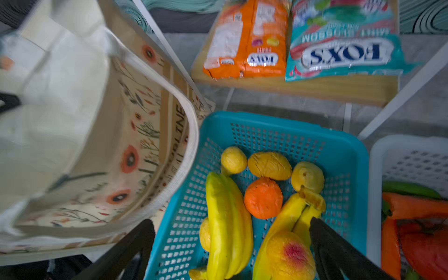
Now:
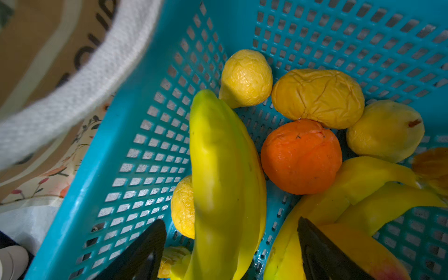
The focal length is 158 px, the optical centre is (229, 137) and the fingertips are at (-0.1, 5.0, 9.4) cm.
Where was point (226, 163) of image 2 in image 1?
[221, 204]
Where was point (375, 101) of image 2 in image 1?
[301, 161]
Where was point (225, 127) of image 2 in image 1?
[221, 187]
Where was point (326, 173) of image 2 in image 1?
[273, 204]
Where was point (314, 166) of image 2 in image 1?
[266, 201]
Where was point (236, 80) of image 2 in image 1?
[227, 163]
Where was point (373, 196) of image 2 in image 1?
[302, 214]
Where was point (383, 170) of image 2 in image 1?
[299, 199]
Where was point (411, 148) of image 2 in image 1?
[312, 185]
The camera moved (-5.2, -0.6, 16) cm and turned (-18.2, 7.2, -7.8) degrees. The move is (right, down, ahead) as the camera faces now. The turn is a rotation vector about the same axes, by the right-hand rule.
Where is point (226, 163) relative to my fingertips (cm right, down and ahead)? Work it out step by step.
Same point in image 1: (221, 204)
Lens distortion: small
Corrected for the turn = (221, 204) rotated by (18.2, -7.2, 7.8) degrees = (197, 148)
Shift in x = 197 - 226 = -29 px
Pixels from centre = 197 - 229 = -32 px
Depth = (focal length * move right - pixels from centre * move ahead) / shift = (158 * (-5.2) - (-32) * 16) / (-29) = (-821.6 - (-512)) / (-29) = -309.6 / (-29) = 10.7 cm
Right of the camera ≈ -0.2 cm
Down from the camera ≈ 1.6 cm
From the fingertips = (right, down, depth) - fingertips = (-0.2, 1.6, 10.7) - (-0.1, 5.0, 9.4) = (-0.1, -3.4, 1.3) cm
Would the fingertips close on that exact spot? no
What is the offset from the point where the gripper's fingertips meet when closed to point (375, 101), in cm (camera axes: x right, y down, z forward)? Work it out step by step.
Same point in image 1: (301, 161)
Lens distortion: small
Corrected for the turn = (301, 161) rotated by (18.2, -7.2, 7.8) degrees = (277, 118)
Shift in x = 277 - 375 = -98 px
Pixels from centre = 277 - 229 = 48 px
Depth = (focal length * move right - pixels from centre * move ahead) / shift = (158 * (-5.2) - 48 * 16) / (-98) = (-821.6 - 768) / (-98) = -1589.6 / (-98) = 16.2 cm
Right of the camera ≈ 14.9 cm
Down from the camera ≈ -3.5 cm
From the fingertips = (right, down, depth) - fingertips = (14.9, -3.5, 16.2) - (-0.1, 5.0, 9.4) = (15.0, -8.5, 6.8) cm
Would the fingertips close on that exact spot? no
